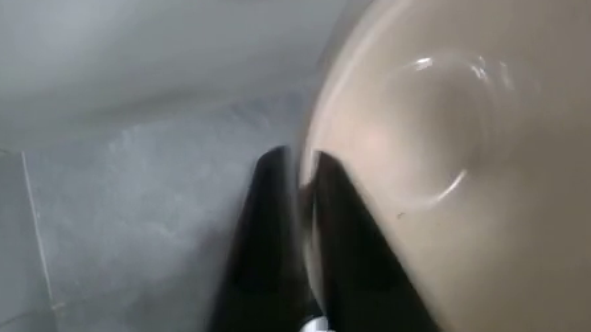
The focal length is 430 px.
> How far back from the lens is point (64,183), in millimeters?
Depth: 630 mm.
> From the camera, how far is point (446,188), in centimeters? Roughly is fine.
That's 20 cm.
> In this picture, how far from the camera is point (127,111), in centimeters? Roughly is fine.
Depth: 52 cm.
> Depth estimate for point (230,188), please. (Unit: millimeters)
It's about 679 mm away.
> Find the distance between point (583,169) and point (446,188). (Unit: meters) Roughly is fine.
0.05 m or so.
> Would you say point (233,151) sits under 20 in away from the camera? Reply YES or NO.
NO
